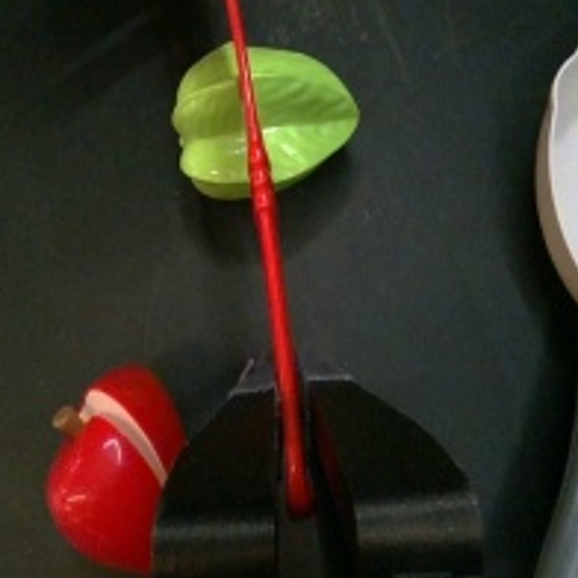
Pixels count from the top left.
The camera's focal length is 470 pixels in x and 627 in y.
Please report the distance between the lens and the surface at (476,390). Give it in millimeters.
200 mm
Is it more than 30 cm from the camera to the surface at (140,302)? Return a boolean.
false
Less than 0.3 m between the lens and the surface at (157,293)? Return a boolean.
true
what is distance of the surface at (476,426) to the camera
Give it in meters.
0.197 m
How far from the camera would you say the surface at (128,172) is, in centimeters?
22.8 cm
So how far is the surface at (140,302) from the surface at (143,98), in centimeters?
8.1 cm
